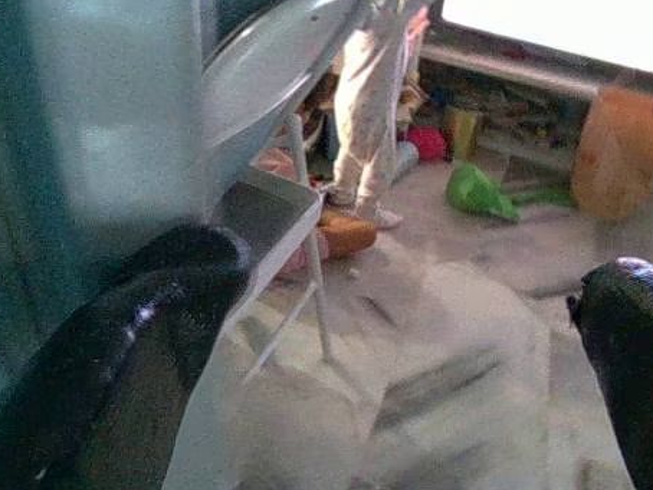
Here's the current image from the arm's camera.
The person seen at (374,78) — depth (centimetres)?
roughly 141.3 centimetres
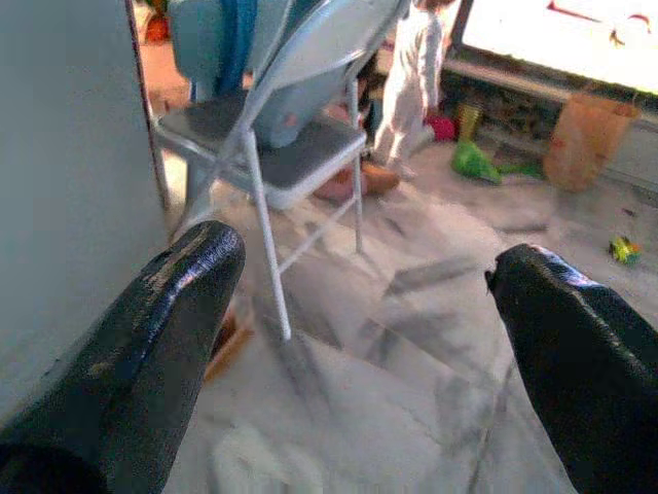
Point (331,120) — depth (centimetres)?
roughly 104.2 centimetres
